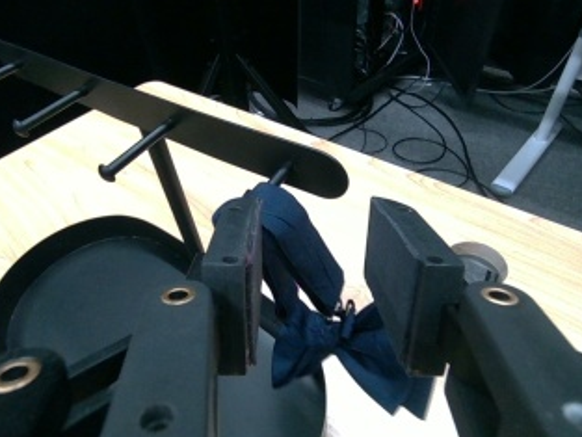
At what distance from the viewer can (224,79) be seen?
1.500 meters

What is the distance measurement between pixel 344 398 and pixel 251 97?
1480mm

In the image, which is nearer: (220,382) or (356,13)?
(220,382)

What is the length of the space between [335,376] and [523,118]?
5.513 ft

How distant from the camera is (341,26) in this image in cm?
146.2

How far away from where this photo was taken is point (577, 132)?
1537mm

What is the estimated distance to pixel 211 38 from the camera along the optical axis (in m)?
1.436

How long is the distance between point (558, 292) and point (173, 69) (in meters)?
1.388

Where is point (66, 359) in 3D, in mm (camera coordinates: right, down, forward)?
(-173, 108, 305)

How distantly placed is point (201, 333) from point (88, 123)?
0.591m

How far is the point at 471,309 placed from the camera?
0.067 m

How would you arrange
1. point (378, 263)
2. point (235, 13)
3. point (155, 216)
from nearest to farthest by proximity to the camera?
point (378, 263), point (155, 216), point (235, 13)

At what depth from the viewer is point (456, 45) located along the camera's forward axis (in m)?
1.532

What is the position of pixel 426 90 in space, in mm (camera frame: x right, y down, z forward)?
(609, -577, 1824)

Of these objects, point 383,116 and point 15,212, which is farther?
point 383,116

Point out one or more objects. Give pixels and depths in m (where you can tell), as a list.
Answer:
- navy bow tie [326, 337]
- black T-shaped stand [196, 125]: 0.181 m

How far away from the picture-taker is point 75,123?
564 millimetres

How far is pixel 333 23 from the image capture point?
1469 mm
